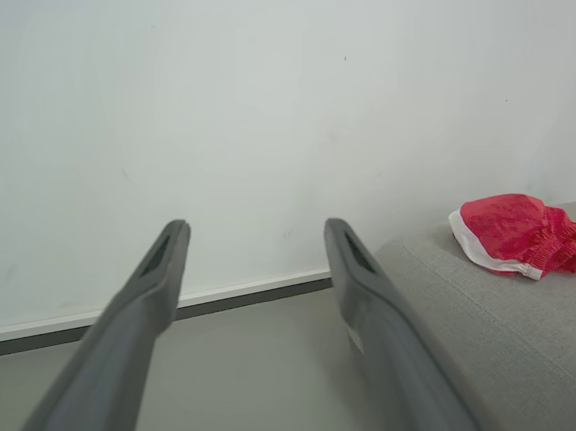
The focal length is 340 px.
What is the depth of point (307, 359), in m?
0.733
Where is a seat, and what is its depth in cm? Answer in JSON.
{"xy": [530, 339], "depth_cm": 40.7}
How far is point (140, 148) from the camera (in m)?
0.571
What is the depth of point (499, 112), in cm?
88.8
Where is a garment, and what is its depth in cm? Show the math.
Location: (524, 235)
Edges: (519, 274), (531, 196)
Size in the image = √((531 − 519)² + (274 − 196)²) = 79 px
True size ≈ 11.2 cm
Distance from the camera = focal length × true size ÷ size in the image = 340 × 11.2 ÷ 79 = 48.2 cm
